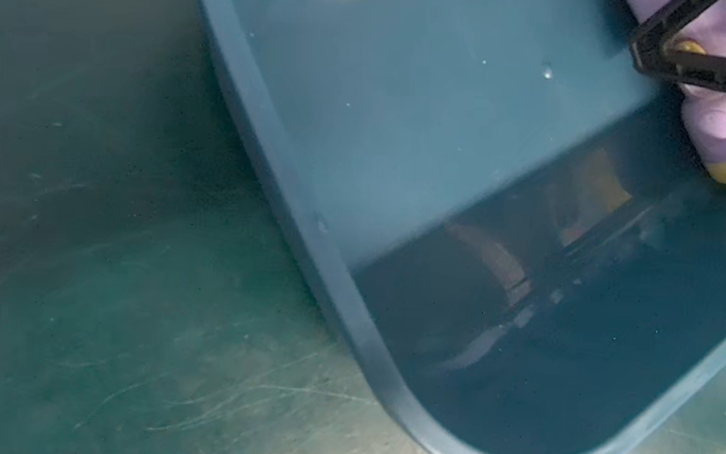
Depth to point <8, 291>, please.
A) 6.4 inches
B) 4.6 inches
A
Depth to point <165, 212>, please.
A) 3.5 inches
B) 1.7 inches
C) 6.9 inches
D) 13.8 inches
C
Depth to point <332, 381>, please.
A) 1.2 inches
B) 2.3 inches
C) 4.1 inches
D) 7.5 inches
D
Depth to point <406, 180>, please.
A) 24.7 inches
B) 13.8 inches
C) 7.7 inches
C
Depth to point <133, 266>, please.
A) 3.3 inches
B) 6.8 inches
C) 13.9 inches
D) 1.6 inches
B
